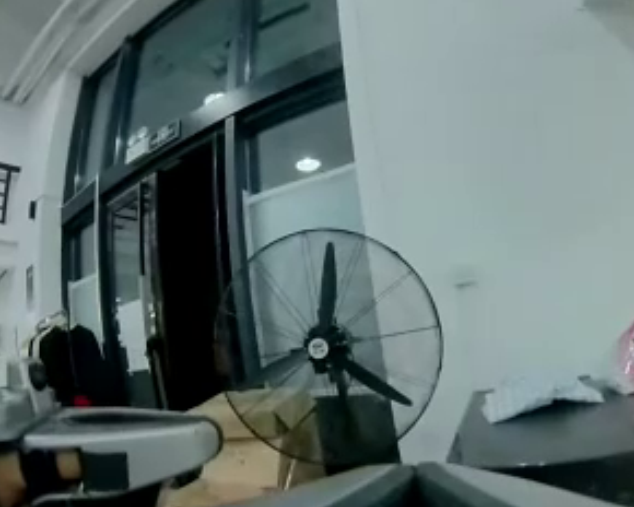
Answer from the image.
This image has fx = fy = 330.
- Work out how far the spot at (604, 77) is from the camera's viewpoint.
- 98.5 cm from the camera.
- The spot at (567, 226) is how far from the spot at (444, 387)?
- Close to 80.2 cm.
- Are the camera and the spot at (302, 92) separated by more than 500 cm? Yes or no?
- no
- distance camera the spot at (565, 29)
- It's 108.7 cm away.
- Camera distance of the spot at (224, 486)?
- The spot at (224, 486) sits about 131.3 cm away.
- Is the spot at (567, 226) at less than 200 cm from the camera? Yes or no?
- yes
